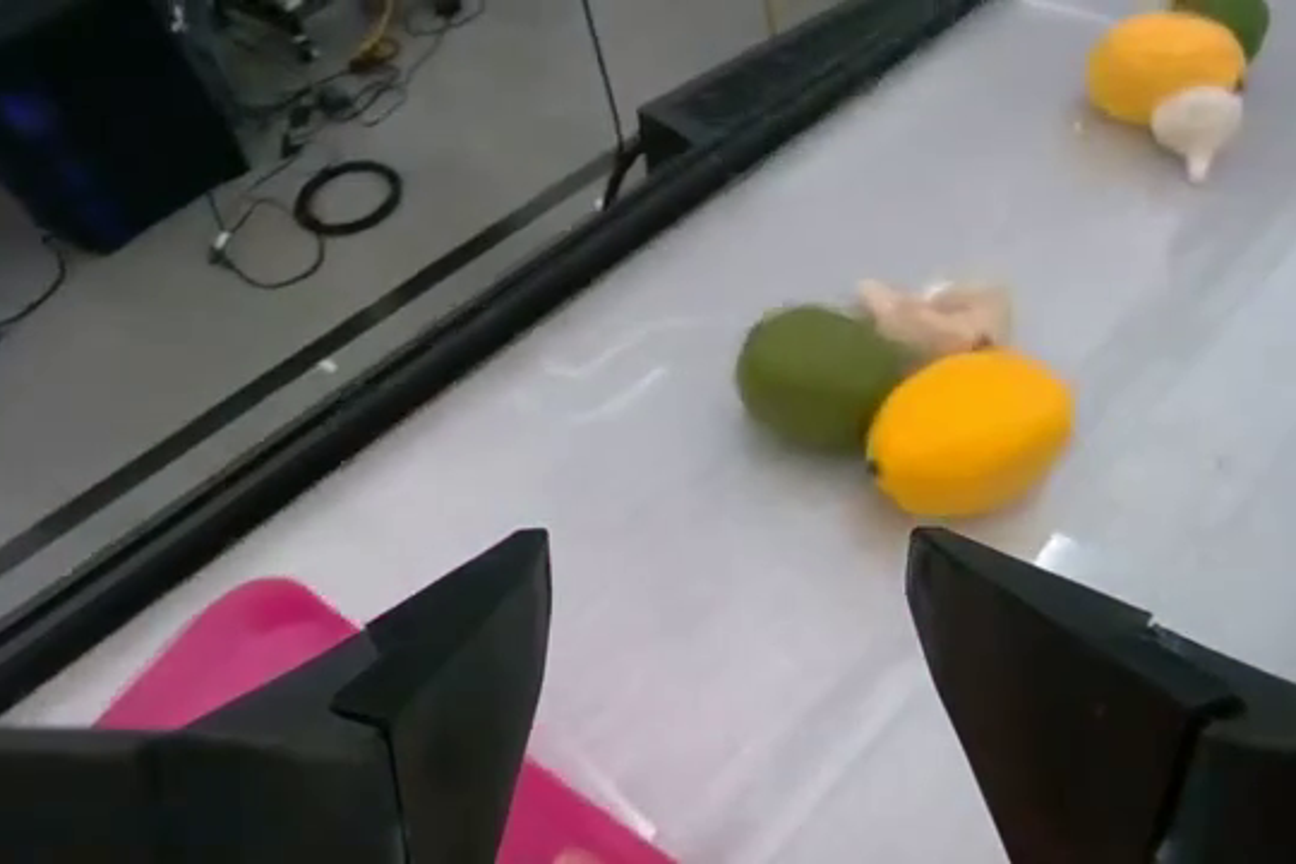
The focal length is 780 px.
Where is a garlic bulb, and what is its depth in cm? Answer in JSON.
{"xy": [1194, 121], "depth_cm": 35.1}
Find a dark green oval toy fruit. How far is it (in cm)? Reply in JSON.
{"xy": [822, 370], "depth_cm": 26.6}
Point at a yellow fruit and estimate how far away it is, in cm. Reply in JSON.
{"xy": [975, 418], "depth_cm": 24.1}
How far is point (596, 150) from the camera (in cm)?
191.9
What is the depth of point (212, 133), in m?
1.967
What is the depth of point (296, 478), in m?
0.306
